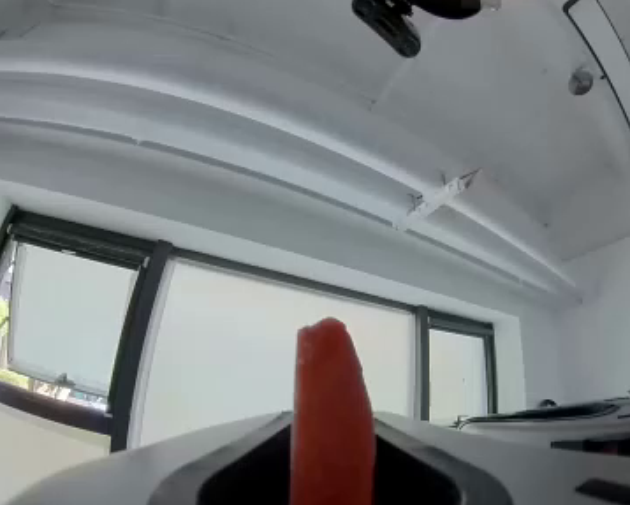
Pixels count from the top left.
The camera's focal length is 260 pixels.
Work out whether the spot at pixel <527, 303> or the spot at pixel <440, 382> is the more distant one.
spot at pixel <527, 303>
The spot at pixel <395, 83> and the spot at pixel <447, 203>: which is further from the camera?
spot at pixel <395, 83>
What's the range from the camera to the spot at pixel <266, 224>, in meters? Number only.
1.21
